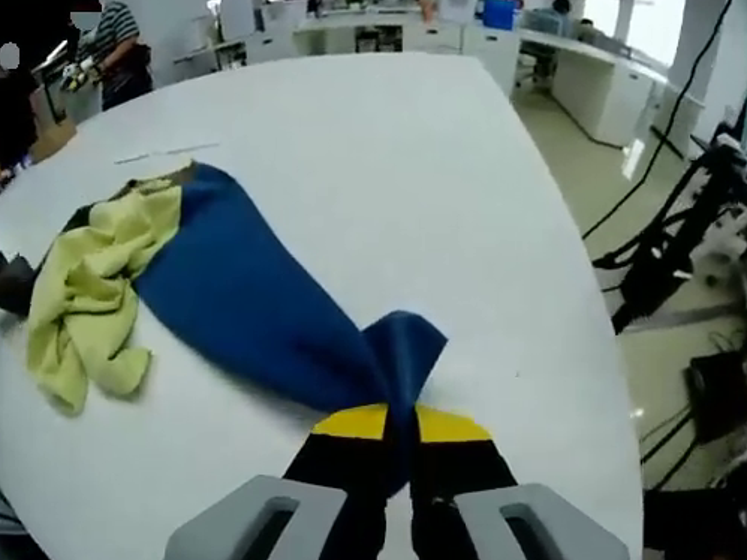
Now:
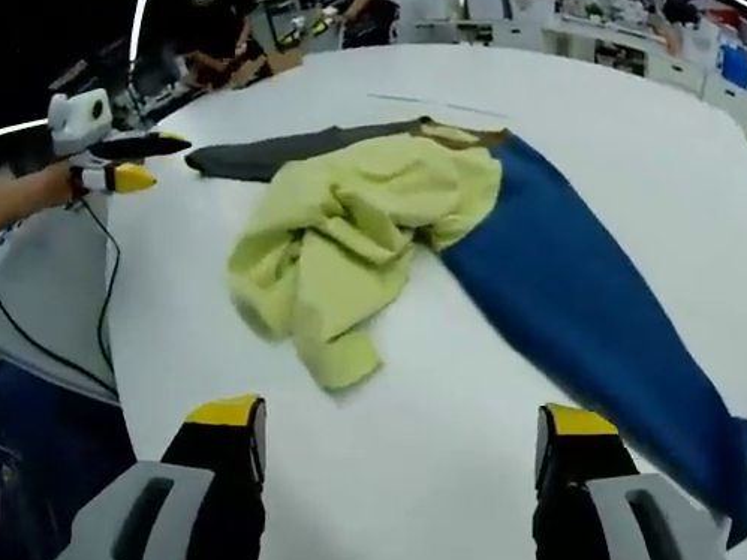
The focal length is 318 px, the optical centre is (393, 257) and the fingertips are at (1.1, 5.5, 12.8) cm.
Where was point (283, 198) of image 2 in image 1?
[42, 297]
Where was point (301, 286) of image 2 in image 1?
[77, 346]
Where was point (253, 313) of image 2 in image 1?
[59, 399]
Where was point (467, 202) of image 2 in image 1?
[157, 239]
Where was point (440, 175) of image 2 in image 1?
[137, 222]
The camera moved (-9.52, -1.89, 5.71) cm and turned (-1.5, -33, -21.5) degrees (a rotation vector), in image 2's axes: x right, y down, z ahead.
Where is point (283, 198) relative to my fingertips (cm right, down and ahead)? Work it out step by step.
Match in image 1: (42, 297)
Lens distortion: too large to triangulate
Estimated depth ≈ 23.6 cm
Right of the camera ≈ -8.6 cm
Down from the camera ≈ -4.6 cm
Offset = (right, down, depth) - fingertips = (-8.6, -4.6, 23.6) - (1.1, 5.5, 12.8) = (-9.7, -10.1, 10.8) cm
Would closing now pinch that exact spot? no
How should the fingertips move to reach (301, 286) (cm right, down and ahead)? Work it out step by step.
Match in image 1: (77, 346)
Lens distortion: too large to triangulate
Estimated depth ≈ 19.6 cm
Right of the camera ≈ -5.9 cm
Down from the camera ≈ 1.9 cm
Offset = (right, down, depth) - fingertips = (-5.9, 1.9, 19.6) - (1.1, 5.5, 12.8) = (-7.0, -3.6, 6.8) cm
Would closing now pinch that exact spot? no
